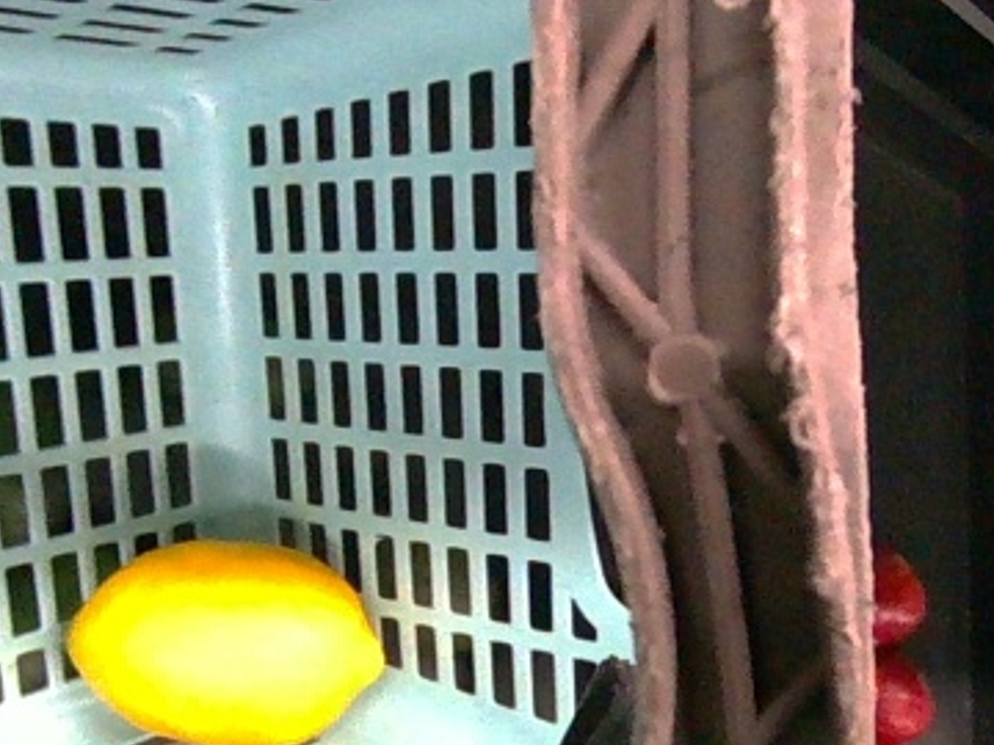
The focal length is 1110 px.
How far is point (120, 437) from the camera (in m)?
0.333
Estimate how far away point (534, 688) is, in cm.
30.7
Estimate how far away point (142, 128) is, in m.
0.328
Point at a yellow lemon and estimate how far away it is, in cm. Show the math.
Location: (230, 647)
Edge pixels: (67, 635), (384, 655)
Apparent size = √((384 - 67)² + (655 - 635)²) = 318 px
Actual size ≈ 9.0 cm
Depth = focal length · actual size / apparent size = 1110 · 9.0 / 318 = 31.4 cm
